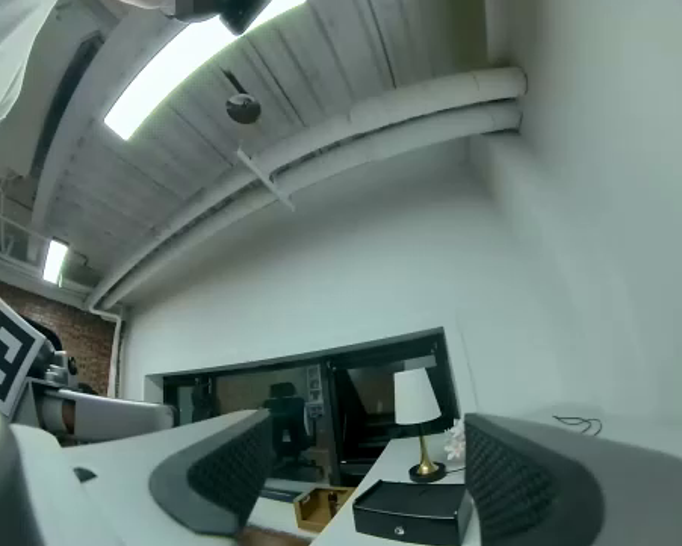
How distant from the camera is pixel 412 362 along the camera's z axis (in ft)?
4.91

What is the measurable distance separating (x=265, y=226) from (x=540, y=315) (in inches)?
92.16

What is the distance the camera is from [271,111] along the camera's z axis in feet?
4.97

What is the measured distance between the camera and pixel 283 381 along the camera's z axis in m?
1.95

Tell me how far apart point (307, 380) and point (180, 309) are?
1.78m

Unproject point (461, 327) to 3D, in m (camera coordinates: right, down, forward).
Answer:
(0.699, 0.304, 1.180)

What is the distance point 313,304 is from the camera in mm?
1650

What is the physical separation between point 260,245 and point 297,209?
1.582ft

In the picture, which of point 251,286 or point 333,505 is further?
point 251,286

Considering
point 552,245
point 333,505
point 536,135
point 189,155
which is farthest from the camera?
point 189,155

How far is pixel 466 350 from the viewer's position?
44.12 inches

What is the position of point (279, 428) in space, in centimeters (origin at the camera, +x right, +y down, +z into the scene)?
(-61.1, 143.8, 181.2)

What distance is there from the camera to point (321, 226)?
1914 millimetres

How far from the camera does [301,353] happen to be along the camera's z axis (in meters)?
1.54

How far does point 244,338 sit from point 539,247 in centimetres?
215.7

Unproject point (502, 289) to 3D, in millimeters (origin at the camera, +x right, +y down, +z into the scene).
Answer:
(954, 77, 1157)

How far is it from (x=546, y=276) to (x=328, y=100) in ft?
5.87

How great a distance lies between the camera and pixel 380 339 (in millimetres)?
1368

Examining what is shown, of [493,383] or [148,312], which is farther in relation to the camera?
[148,312]

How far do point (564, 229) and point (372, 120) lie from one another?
3.664ft

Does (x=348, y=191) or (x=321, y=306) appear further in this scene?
(x=348, y=191)

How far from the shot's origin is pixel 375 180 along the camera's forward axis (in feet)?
5.88

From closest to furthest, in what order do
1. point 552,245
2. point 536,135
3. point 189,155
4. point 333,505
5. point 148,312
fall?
point 552,245 → point 536,135 → point 333,505 → point 189,155 → point 148,312
